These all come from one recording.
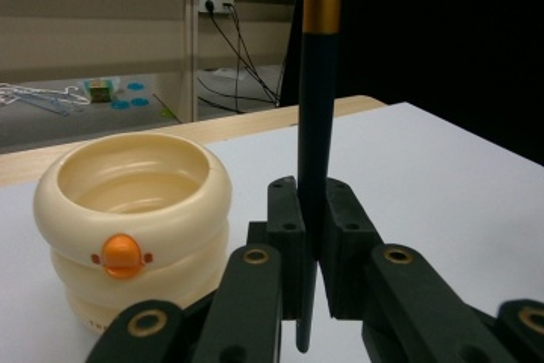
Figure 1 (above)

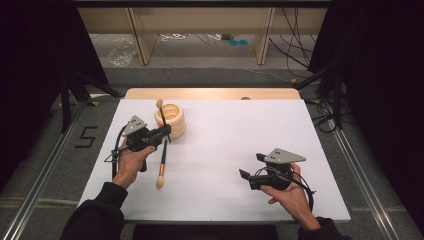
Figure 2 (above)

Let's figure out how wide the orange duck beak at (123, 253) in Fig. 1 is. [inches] 0.8 inches
